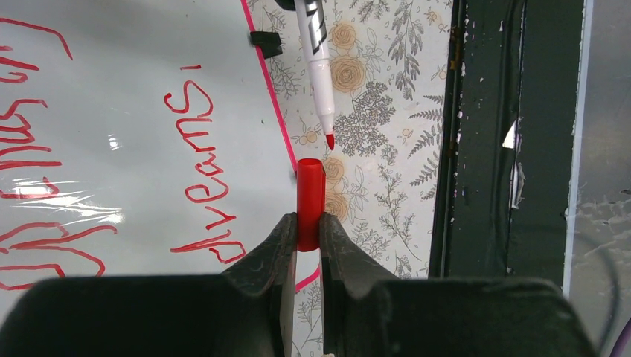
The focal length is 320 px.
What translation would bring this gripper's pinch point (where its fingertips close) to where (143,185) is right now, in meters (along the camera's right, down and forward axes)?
(-0.122, -0.016, 0.078)

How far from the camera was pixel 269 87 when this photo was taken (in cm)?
32.4

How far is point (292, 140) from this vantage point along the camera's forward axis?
1.157 ft

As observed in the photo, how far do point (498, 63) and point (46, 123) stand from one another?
398 millimetres

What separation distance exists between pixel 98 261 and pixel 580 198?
0.440 meters

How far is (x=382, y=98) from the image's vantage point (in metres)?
0.347

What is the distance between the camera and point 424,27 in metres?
0.343

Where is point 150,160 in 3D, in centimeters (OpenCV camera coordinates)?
(-12.2, -1.6, 23.4)

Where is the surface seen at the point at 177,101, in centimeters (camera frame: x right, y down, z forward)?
(-11.2, -6.5, 25.6)

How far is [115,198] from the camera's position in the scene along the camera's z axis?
0.700 feet

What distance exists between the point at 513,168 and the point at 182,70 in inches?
13.34

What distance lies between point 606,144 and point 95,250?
47.0cm

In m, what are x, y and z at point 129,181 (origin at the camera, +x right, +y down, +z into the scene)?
(-0.131, 0.000, 0.221)

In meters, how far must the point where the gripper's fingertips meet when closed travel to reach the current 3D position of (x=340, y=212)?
0.205

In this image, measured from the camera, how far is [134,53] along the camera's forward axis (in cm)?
24.0

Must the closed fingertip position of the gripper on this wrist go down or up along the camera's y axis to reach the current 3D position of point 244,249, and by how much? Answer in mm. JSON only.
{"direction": "down", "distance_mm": 38}

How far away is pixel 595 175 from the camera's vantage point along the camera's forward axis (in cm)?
33.4

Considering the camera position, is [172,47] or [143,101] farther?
[172,47]

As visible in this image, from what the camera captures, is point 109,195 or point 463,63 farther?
point 463,63

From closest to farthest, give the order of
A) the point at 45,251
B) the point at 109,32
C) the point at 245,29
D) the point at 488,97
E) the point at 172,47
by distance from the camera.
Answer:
the point at 45,251 < the point at 109,32 < the point at 172,47 < the point at 245,29 < the point at 488,97

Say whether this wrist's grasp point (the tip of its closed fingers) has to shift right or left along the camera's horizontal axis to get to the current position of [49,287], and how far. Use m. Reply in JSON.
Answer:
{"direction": "left", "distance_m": 0.025}

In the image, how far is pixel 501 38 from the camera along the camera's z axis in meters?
0.337

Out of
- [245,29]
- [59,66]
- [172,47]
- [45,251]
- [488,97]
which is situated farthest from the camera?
[488,97]

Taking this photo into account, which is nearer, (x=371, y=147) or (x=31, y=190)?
(x=31, y=190)

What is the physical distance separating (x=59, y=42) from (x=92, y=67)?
0.071 ft

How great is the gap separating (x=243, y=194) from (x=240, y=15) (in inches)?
7.16

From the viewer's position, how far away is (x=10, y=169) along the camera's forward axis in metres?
0.181
